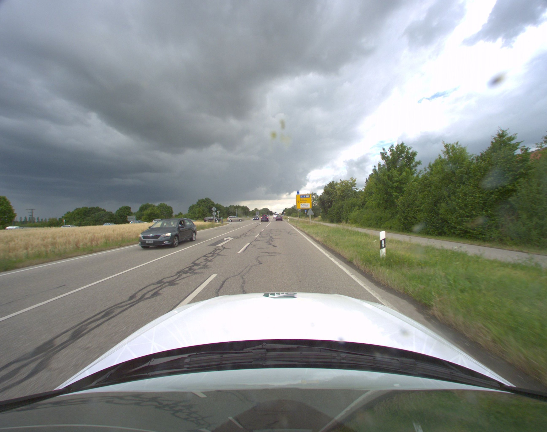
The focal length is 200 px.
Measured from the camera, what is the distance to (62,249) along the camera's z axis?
8.96 meters

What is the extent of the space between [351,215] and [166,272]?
84.7ft

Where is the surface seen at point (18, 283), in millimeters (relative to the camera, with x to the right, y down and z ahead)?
(-6263, 1642, 4947)

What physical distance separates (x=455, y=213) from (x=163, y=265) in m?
14.6

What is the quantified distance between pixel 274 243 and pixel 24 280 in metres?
8.50

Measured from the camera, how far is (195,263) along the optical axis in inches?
256

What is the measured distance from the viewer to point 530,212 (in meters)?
8.26

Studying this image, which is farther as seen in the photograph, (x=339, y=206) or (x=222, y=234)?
(x=339, y=206)

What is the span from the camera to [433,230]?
1321cm

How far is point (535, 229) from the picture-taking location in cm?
800

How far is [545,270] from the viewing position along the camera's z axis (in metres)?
4.30

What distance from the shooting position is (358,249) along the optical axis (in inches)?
271

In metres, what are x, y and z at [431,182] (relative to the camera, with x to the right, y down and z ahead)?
(11.09, -2.27, 14.68)

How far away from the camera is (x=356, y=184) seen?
34392 mm

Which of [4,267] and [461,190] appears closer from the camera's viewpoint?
[4,267]

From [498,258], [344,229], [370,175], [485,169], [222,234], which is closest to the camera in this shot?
[498,258]

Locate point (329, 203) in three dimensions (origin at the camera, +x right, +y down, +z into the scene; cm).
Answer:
(1058, -224, 4164)

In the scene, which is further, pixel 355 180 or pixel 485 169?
pixel 355 180

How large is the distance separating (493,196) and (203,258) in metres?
13.2

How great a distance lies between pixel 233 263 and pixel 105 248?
26.8ft

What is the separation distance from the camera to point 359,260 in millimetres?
5863

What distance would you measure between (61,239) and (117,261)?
5279mm

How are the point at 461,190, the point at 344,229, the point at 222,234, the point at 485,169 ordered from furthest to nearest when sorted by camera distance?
the point at 222,234 > the point at 344,229 > the point at 461,190 > the point at 485,169
